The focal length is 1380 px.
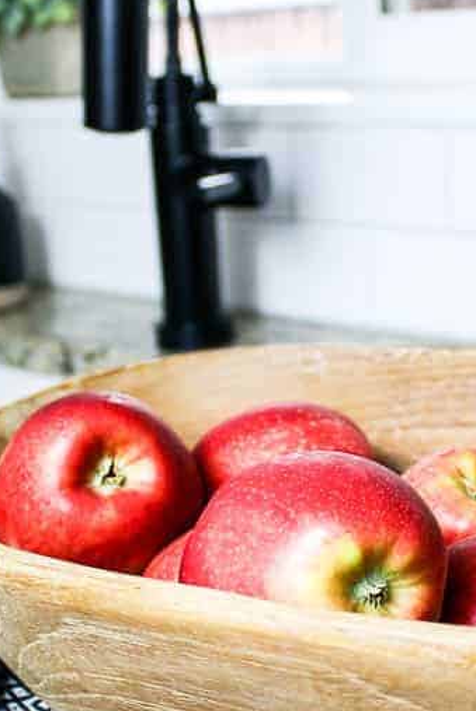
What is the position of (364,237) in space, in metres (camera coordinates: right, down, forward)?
(0.15, -0.14, 1.63)

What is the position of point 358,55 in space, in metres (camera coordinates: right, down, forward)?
(0.15, -0.36, 1.66)

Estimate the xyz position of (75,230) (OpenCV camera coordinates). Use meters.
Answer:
(-0.24, -0.18, 2.03)

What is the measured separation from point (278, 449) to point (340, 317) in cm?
99

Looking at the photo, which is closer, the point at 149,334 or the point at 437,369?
the point at 437,369

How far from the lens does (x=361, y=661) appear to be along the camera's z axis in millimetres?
448

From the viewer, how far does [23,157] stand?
2091 millimetres

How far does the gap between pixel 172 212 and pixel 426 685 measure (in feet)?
3.82

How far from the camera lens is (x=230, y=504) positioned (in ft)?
1.86

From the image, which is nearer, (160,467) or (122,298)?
(160,467)

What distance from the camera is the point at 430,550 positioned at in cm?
55

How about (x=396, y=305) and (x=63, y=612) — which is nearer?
(x=63, y=612)

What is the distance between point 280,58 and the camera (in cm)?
186

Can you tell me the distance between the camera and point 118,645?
0.51 metres

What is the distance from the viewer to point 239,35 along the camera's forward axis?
1963 millimetres

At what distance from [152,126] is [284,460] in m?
1.01

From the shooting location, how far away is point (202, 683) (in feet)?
1.64

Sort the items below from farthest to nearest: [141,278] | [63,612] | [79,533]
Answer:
[141,278]
[79,533]
[63,612]

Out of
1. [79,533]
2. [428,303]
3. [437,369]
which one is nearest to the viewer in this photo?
[79,533]

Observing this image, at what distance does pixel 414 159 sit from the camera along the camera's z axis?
155 centimetres

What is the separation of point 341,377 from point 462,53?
834mm

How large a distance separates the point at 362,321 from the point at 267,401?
854 millimetres

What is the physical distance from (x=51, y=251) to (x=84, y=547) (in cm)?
145
